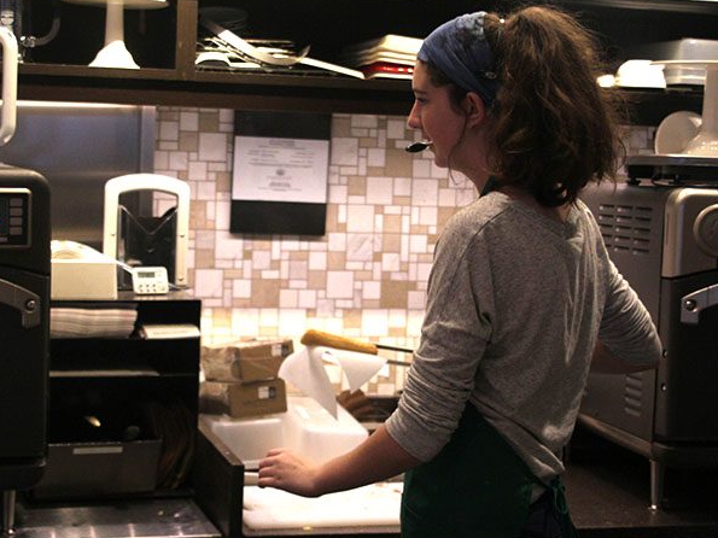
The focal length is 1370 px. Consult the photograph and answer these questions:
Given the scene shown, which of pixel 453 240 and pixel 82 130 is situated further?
pixel 82 130

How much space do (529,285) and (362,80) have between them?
128 cm

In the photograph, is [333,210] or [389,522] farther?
[333,210]

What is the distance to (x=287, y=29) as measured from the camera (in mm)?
3273

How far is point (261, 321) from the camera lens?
3.33 metres

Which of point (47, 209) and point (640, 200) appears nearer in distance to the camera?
point (47, 209)

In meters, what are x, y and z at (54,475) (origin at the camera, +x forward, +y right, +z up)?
(2.71, -0.61, -0.41)

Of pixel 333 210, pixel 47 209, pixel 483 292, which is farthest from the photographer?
pixel 333 210

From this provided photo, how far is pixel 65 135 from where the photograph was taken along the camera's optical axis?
10.3 ft

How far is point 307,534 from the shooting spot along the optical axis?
256 centimetres

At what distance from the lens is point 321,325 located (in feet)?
11.1

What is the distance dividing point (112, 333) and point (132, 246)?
1.23ft

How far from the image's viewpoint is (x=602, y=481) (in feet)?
9.93

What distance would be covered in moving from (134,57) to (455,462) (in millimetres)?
1560

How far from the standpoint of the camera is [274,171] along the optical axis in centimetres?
330

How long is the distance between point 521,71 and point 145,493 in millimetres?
1345

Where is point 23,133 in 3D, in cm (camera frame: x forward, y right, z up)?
(310, -77, 31)

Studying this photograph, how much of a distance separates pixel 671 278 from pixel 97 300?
1135 millimetres

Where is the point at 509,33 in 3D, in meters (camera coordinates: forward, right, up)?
(1.89, 0.21, 0.32)

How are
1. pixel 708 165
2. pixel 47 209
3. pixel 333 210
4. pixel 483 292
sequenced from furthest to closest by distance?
1. pixel 333 210
2. pixel 708 165
3. pixel 47 209
4. pixel 483 292

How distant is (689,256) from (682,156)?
0.22 metres

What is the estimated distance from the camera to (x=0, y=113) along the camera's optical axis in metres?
2.58

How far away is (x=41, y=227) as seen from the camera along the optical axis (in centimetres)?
236
